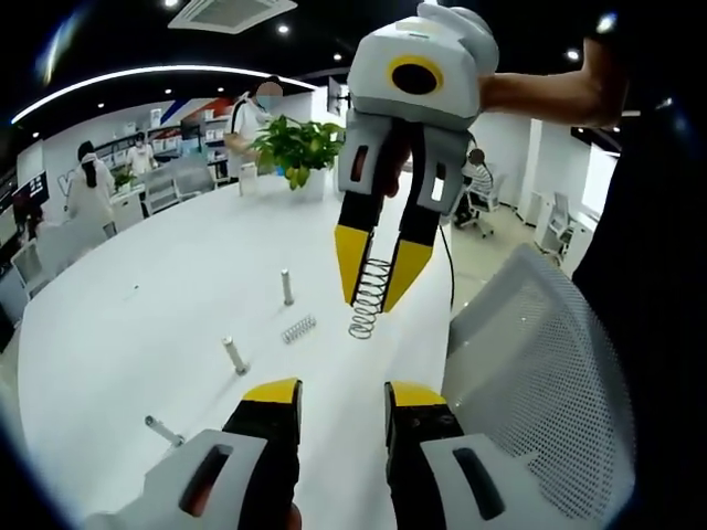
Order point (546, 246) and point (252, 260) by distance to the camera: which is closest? point (252, 260)
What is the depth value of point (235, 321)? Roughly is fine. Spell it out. thirty-one centimetres
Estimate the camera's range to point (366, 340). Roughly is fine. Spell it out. thirty centimetres
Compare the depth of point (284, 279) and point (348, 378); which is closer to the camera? point (348, 378)
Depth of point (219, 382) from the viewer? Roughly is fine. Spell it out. twenty-three centimetres
